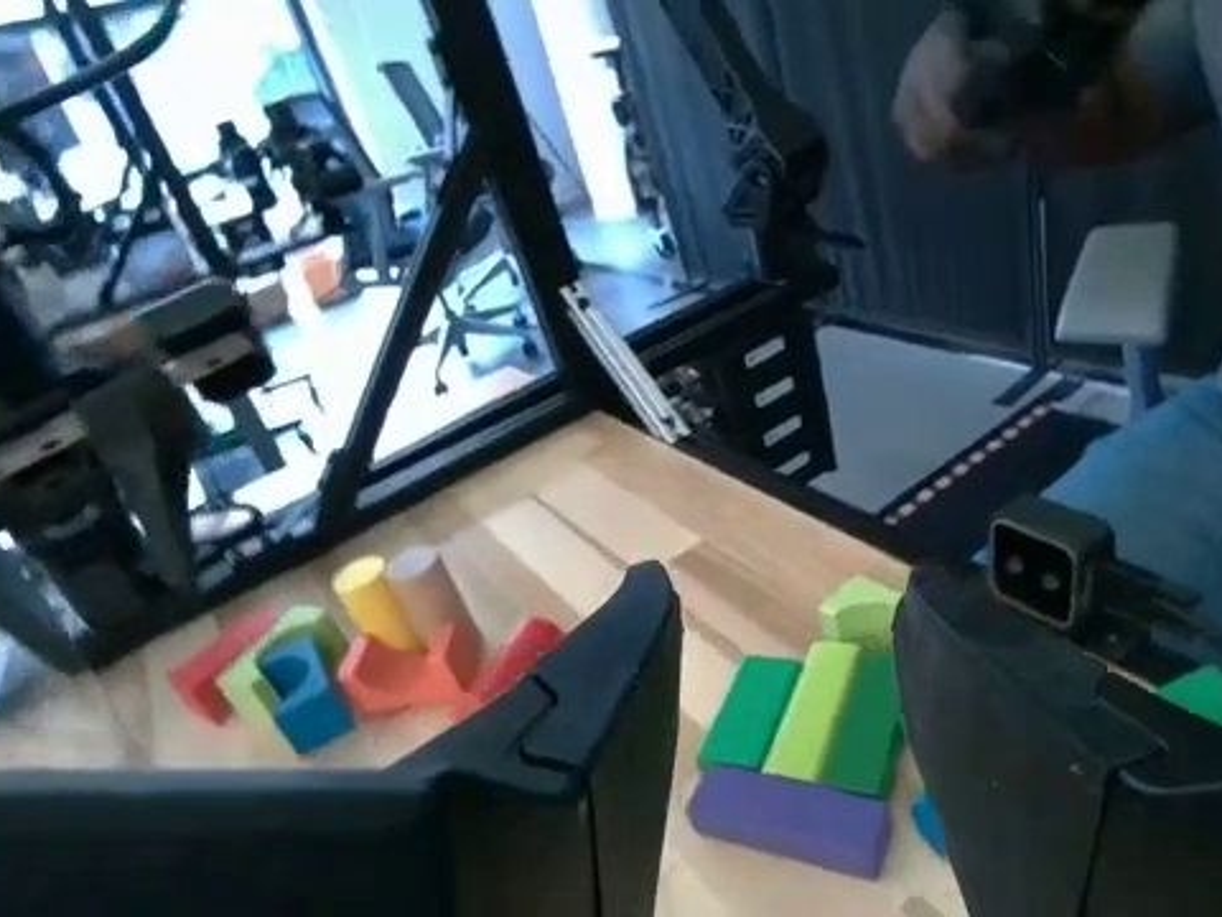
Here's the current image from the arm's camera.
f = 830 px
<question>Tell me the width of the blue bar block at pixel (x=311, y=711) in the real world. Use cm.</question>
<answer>3.0</answer>
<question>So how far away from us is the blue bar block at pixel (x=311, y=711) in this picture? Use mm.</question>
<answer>413</answer>
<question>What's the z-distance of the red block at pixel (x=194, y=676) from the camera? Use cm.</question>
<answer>45.5</answer>
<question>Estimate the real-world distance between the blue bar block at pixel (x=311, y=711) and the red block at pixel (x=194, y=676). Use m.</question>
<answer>0.096</answer>
